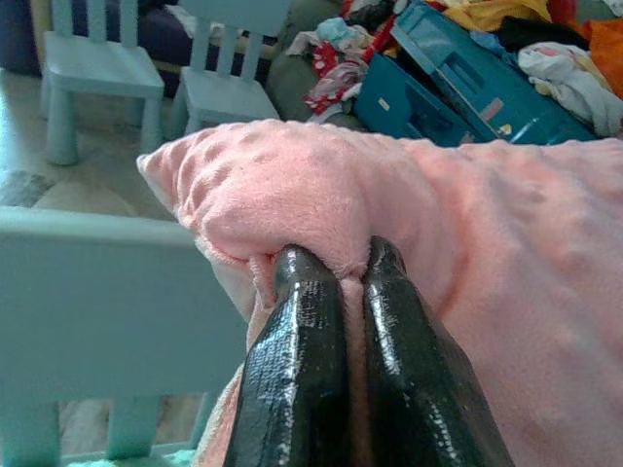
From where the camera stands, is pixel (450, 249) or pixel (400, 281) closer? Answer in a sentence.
I'd say pixel (400, 281).
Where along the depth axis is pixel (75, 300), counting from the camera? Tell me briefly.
Depth: 29 cm.
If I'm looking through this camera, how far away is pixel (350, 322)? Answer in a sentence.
I'd say 7 cm.
